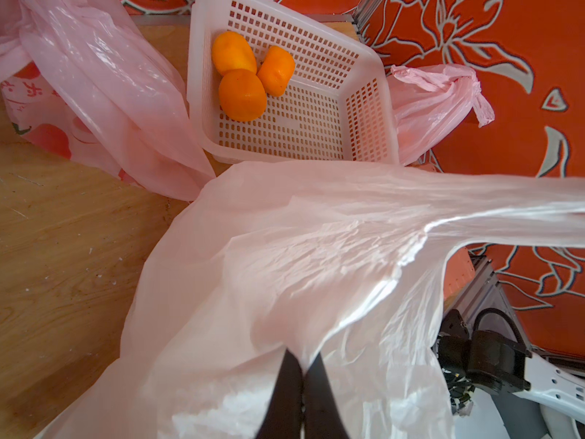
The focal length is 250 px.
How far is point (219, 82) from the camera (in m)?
0.382
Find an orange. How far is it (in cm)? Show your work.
Pixel: (240, 92)
Edges: (220, 103), (263, 87)
Size in the image = √((263 - 220)² + (103 - 87)²) = 46 px
True size ≈ 7.1 cm
Depth = focal length × true size / size in the image = 250 × 7.1 / 46 = 38.6 cm
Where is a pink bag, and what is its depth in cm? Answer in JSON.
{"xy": [101, 110], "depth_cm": 22.4}
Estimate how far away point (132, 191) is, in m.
0.337
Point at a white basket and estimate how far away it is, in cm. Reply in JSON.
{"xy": [331, 119], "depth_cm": 53.4}
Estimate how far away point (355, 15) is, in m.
0.703
